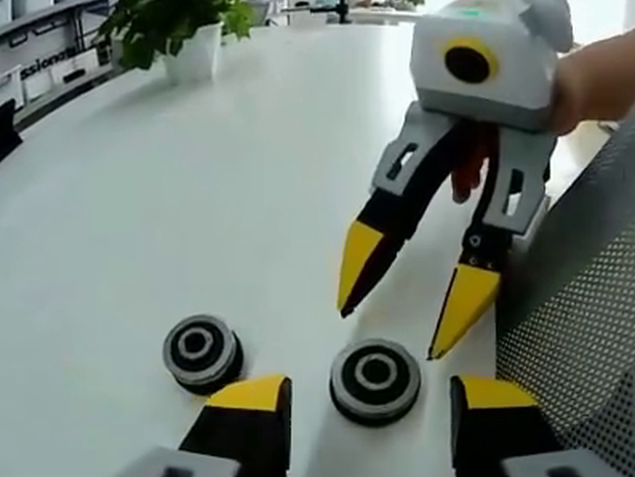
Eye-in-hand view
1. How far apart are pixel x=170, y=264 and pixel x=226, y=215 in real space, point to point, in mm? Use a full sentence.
distance from pixel x=170, y=264 to pixel x=226, y=215 is roughly 66 mm
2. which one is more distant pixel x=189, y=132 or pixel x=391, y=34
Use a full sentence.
Looking at pixel x=189, y=132 and pixel x=391, y=34, the one further back is pixel x=391, y=34.
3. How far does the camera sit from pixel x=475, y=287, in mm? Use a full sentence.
The distance between the camera and pixel x=475, y=287 comes out to 140 mm.
